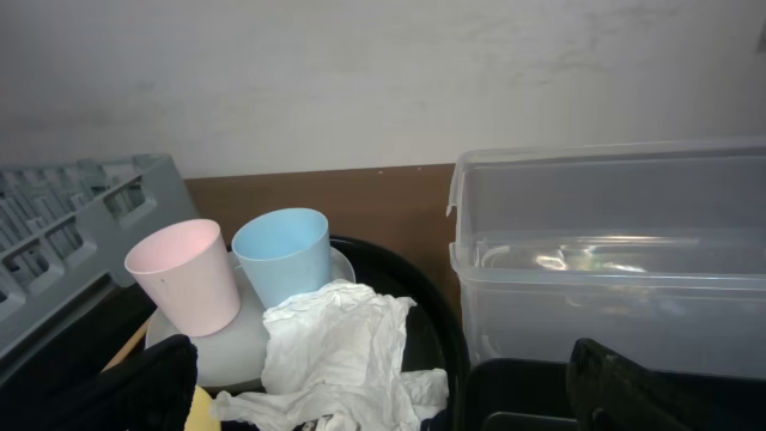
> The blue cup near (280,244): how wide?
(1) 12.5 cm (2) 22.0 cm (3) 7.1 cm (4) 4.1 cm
3
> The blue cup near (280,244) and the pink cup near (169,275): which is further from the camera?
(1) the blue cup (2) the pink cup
1
